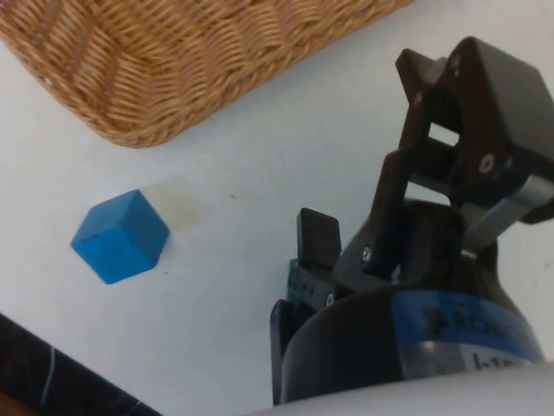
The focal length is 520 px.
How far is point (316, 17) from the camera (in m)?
0.296
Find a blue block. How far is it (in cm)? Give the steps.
Location: (119, 238)
Edges: (88, 263), (155, 212)
Size in the image = sqrt((155 - 88)**2 + (263 - 212)**2) = 84 px
True size ~ 6.7 cm
Depth = focal length * true size / size in the image = 520 * 6.7 / 84 = 41.5 cm
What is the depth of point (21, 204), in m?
0.457
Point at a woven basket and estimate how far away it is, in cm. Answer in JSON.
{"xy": [143, 68], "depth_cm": 36.0}
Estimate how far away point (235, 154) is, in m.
0.414
